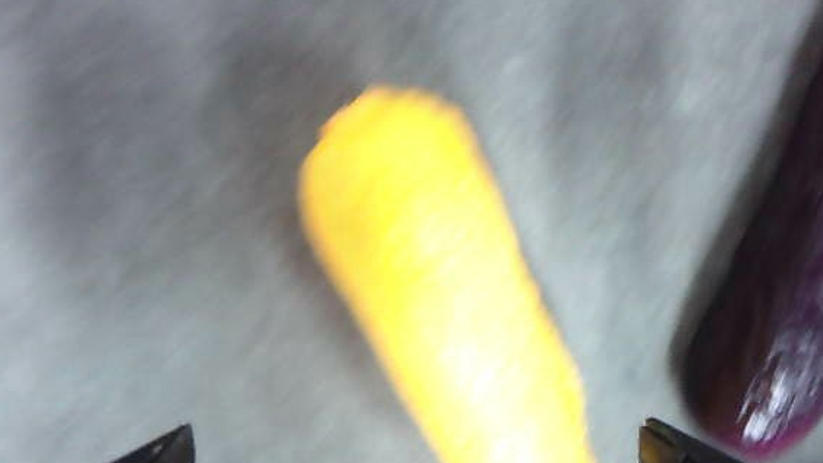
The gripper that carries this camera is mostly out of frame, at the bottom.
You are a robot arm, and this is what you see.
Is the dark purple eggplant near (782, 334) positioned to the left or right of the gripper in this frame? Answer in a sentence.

With respect to the fingers, the dark purple eggplant near (782, 334) is located on the right.

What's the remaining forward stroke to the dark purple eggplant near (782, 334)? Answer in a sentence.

Along where the gripper points, the separation between its tips and the dark purple eggplant near (782, 334) is 0.062 meters.

